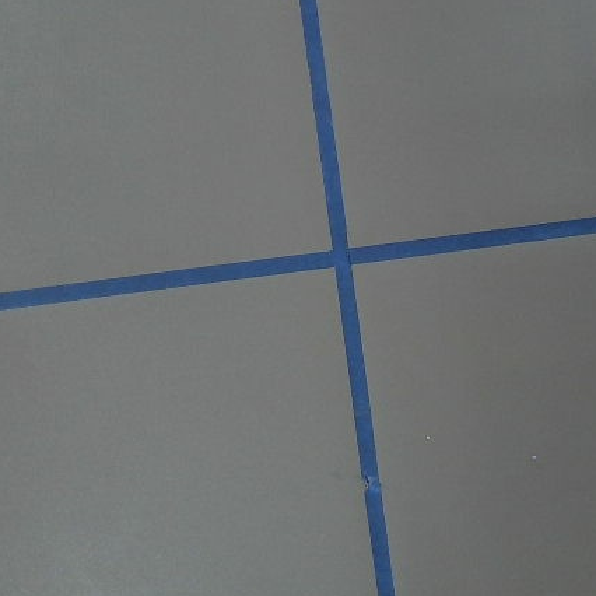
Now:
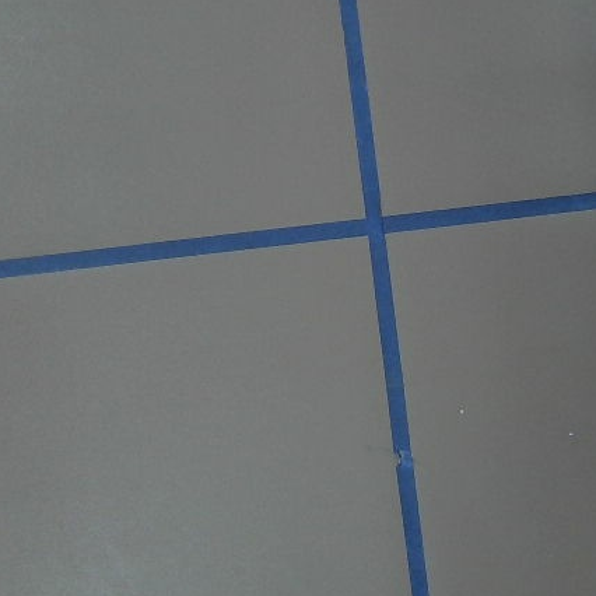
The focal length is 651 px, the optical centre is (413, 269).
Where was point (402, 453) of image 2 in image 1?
[370, 479]
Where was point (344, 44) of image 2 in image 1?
[310, 81]
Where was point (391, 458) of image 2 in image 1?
[359, 484]
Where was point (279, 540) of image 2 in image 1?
[250, 567]
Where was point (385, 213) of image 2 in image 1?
[351, 245]
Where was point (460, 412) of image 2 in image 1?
[427, 437]
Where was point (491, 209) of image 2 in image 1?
[454, 239]
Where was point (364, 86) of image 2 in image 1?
[329, 122]
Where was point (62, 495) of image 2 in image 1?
[35, 526]
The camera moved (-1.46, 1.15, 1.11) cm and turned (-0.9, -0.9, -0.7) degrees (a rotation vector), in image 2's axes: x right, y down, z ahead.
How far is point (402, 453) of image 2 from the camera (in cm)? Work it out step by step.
In image 1: (370, 479)
Lens distortion: small
Corrected for the turn = (370, 479) rotated by (0.9, 0.9, 0.7) degrees = (378, 467)
Parallax in x = 378 - 402 = -24 px
Pixels from centre = 378 - 413 = -35 px
Depth = (focal length × move right - pixels from centre × move ahead) / parallax = (651 × (-1.46) - (-35) × 1.11) / (-24) = (-950.46 - (-38.85)) / (-24) = -911.61 / (-24) = 38.0 cm
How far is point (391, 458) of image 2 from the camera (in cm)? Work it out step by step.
In image 1: (359, 484)
Lens distortion: small
Corrected for the turn = (359, 484) rotated by (0.9, 0.9, 0.7) degrees = (367, 472)
Parallax in x = 367 - 391 = -24 px
Pixels from centre = 367 - 413 = -46 px
Depth = (focal length × move right - pixels from centre × move ahead) / parallax = (651 × (-1.46) - (-46) × 1.11) / (-24) = (-950.46 - (-51.06)) / (-24) = -899.4 / (-24) = 37.5 cm
